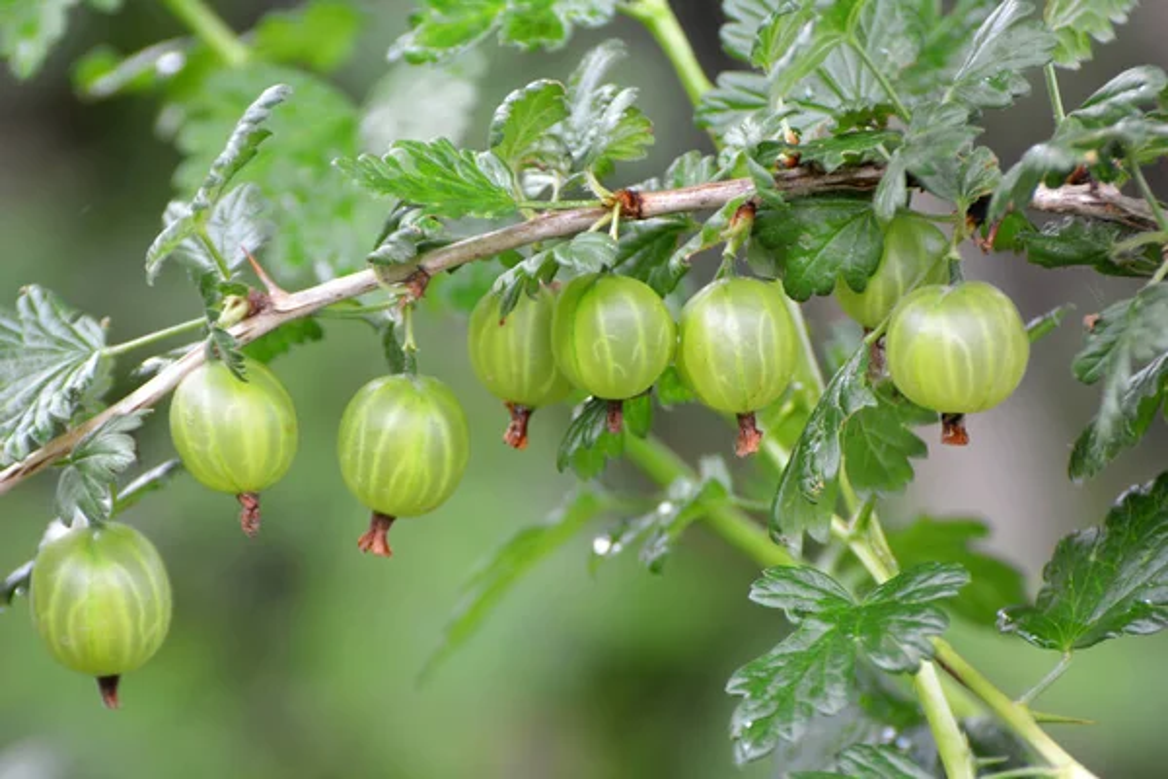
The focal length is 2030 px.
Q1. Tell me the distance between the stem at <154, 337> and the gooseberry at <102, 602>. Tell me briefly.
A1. 3.4 cm

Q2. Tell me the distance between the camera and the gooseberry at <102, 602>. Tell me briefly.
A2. Approximately 25.8 cm.

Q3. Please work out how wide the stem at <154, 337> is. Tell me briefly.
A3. 0.1 cm wide.

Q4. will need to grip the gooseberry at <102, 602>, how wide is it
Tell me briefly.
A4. Close to 1.8 cm.

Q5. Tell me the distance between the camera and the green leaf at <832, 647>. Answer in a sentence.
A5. I'd say 25.3 cm.

